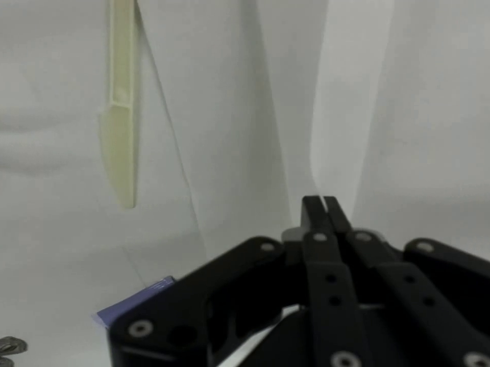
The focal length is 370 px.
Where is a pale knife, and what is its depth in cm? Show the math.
Position in the image: (121, 127)
Opposite edges: (107, 103), (138, 104)
Apparent size = √((138 - 107)² + (104 - 103)²) = 31 px
Physical size ≈ 1.6 cm
Distance from the camera = focal length × physical size / apparent size = 370 × 1.6 / 31 = 19.1 cm
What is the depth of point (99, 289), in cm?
27.2
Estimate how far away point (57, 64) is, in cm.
18.3
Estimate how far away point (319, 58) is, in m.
0.18
